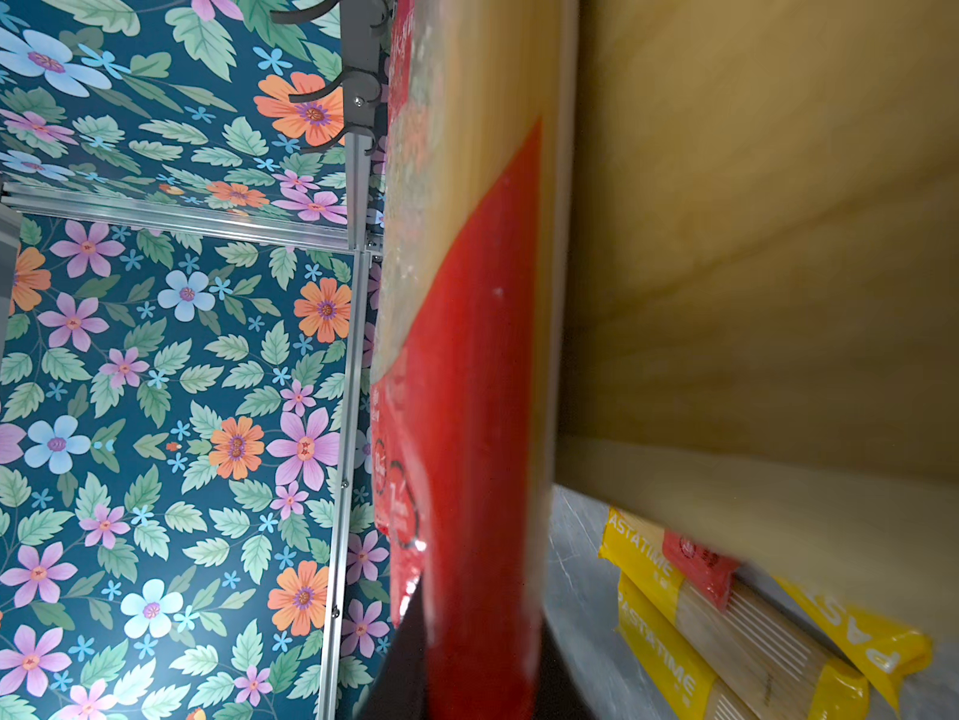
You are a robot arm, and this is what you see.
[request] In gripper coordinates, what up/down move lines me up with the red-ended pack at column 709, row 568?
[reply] The gripper should go 271 millimeters down.
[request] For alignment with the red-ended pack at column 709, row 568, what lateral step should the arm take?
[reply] About 236 millimeters right.
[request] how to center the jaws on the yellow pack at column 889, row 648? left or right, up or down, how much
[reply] Shift it 277 millimeters right and 199 millimeters down.
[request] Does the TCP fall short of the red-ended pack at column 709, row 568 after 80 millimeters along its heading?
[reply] yes
